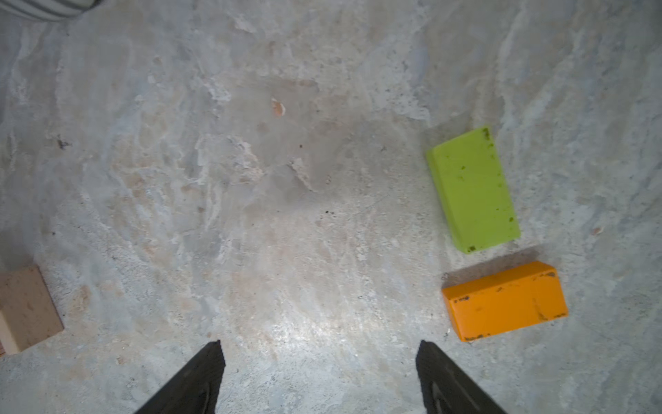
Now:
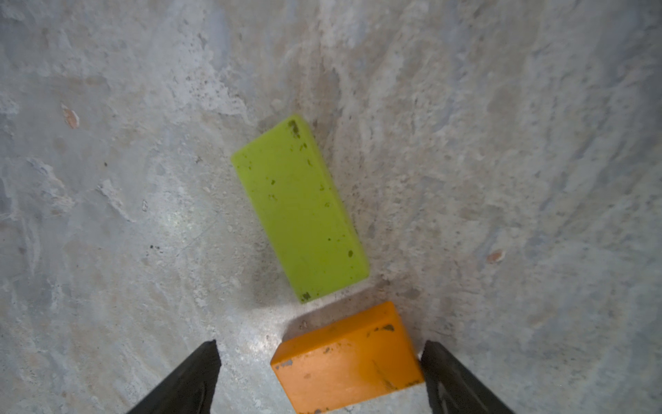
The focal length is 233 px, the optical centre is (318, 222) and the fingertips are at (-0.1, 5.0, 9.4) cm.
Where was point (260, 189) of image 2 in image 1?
[452, 172]
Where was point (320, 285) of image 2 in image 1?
[484, 240]
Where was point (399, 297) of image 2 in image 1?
[523, 256]
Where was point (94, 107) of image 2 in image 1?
[302, 102]
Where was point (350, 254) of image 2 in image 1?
[511, 220]
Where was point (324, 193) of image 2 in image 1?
[500, 178]
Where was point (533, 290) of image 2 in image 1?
[619, 254]
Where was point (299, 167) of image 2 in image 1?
[485, 159]
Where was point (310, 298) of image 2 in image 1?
[474, 250]
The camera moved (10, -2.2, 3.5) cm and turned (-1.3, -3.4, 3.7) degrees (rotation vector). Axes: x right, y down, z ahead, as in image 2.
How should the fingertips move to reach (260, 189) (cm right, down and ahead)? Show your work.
Match in image 1: (452, 172)
Lens distortion: small
With the camera's turn undone = (452, 172) rotated by (1.3, 3.4, -3.7) degrees = (468, 155)
Parallax in x = 468 - 260 = 208 px
Pixels from centre = 468 - 318 = 150 px
Depth = (focal length * move right - pixels from centre * move ahead) / parallax = (233 * 10 - 150 * 3.5) / 208 = (2330 - 525) / 208 = 1805 / 208 = 8.7 cm
Right of the camera = (x - centre x) * depth / focal length = (260 - 318) * 8.7 / 233 = -2.2 cm
Down from the camera = (y - centre y) * depth / focal length = (189 - 222) * 8.7 / 233 = -1.2 cm
From the fingertips = (right, down, depth) - fingertips = (-2.2, -1.2, 8.7) - (-0.1, 5.0, 9.4) = (-2.1, -6.2, -0.7) cm
Would closing now pinch that exact spot? no
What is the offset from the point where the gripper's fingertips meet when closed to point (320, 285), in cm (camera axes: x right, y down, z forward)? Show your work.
Match in image 1: (484, 240)
Lens distortion: small
With the camera's turn undone = (484, 240) rotated by (1.3, 3.4, -3.7) degrees = (506, 224)
Parallax in x = 506 - 320 = 186 px
Pixels from centre = 506 - 318 = 188 px
Depth = (focal length * move right - pixels from centre * move ahead) / parallax = (233 * 10 - 188 * 3.5) / 186 = (2330 - 658) / 186 = 1672 / 186 = 9.0 cm
Right of the camera ~ 0.1 cm
Down from the camera ~ 2.2 cm
From the fingertips = (right, down, depth) - fingertips = (0.1, 2.2, 9.0) - (-0.1, 5.0, 9.4) = (0.2, -2.8, -0.4) cm
Would closing now pinch that exact spot? no
